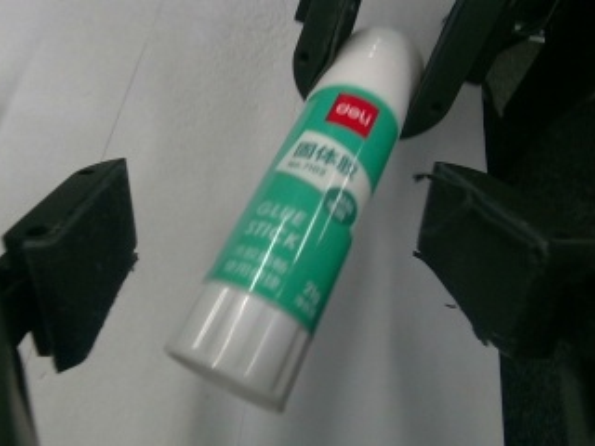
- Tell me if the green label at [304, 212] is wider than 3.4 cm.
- no
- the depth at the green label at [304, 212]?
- 80 mm or so.
